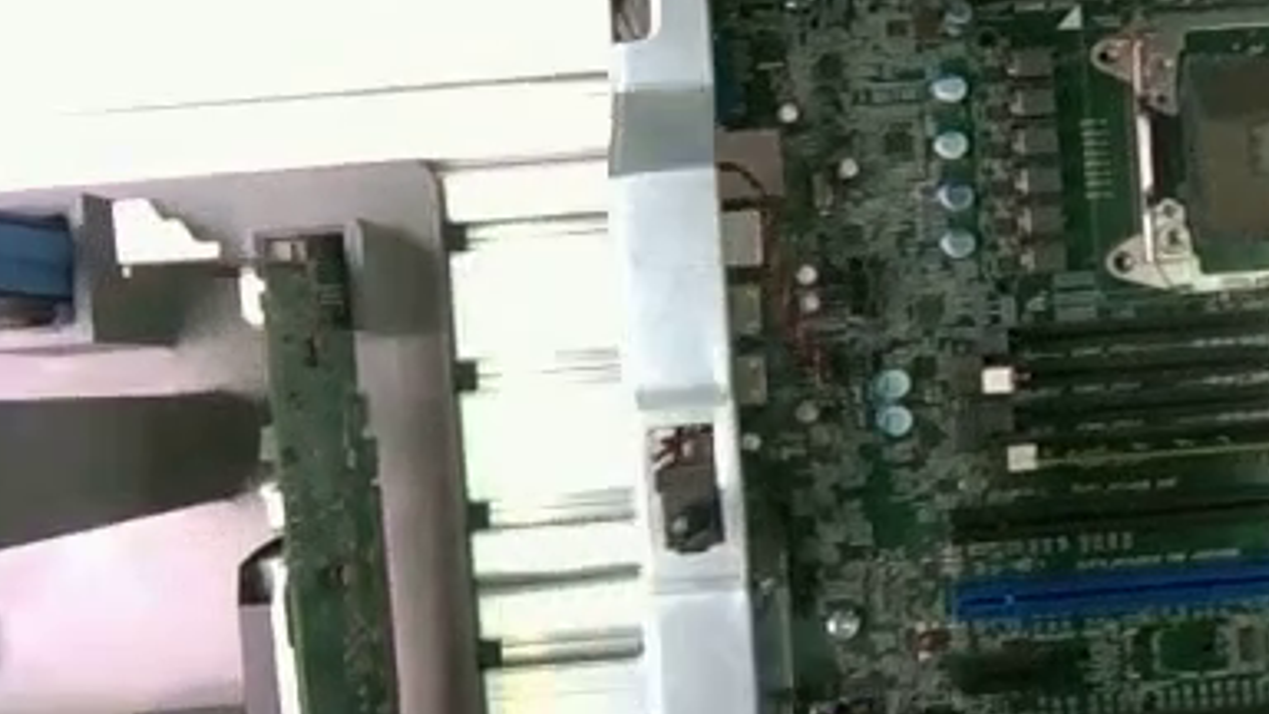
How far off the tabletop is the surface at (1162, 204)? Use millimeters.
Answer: The surface at (1162, 204) is 18 mm above the tabletop.
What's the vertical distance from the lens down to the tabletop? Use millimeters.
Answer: The camera is 368 mm above the tabletop.
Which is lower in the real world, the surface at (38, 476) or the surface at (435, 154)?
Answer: Of the surface at (38, 476) and the surface at (435, 154), the surface at (435, 154) is lower.
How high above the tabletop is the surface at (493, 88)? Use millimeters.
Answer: Measured up from the tabletop, the surface at (493, 88) is at 0 mm.
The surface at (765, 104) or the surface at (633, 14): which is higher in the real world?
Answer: Of the surface at (765, 104) and the surface at (633, 14), the surface at (633, 14) is higher.
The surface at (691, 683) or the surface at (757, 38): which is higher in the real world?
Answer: The one that's higher is the surface at (691, 683).
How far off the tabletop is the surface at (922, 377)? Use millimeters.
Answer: Measured up from the tabletop, the surface at (922, 377) is at 17 mm.
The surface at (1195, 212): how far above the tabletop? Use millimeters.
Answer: Measured up from the tabletop, the surface at (1195, 212) is at 20 mm.
